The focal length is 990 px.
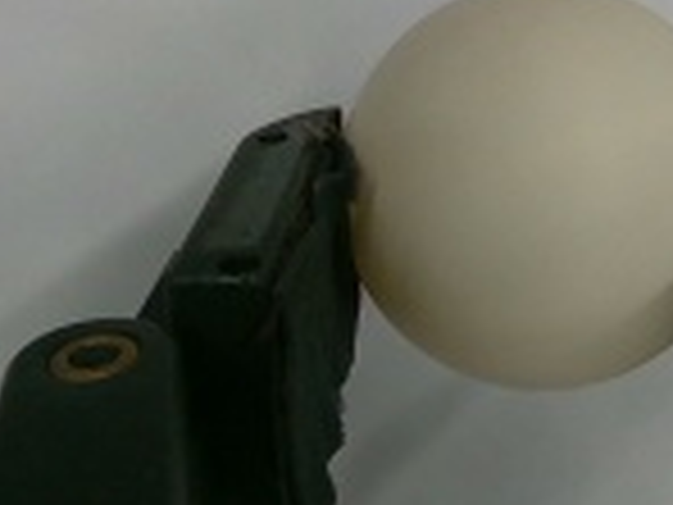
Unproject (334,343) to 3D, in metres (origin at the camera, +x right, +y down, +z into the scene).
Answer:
(0.000, 0.008, 0.093)

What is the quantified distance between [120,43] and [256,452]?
11.2cm

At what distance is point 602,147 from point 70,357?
43mm

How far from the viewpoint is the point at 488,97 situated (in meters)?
0.077

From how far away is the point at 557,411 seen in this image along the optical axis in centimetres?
15.3

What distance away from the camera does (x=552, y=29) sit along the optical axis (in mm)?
80

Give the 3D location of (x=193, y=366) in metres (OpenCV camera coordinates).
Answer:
(-0.010, 0.008, 0.077)

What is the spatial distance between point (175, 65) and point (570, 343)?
107mm

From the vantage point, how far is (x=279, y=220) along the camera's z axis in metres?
0.083

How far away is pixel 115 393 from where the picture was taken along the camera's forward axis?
0.070 metres

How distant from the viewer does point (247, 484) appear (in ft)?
0.261

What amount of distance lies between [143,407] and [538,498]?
9.7cm

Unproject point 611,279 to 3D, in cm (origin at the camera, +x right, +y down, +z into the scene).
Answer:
(2.3, 0.2, 8.0)

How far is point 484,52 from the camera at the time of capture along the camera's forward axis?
0.261 ft

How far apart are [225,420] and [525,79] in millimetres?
35

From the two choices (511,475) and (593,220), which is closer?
(593,220)

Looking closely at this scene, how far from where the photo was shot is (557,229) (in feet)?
0.254

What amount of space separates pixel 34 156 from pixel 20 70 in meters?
0.016

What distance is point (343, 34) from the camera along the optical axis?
0.561 feet
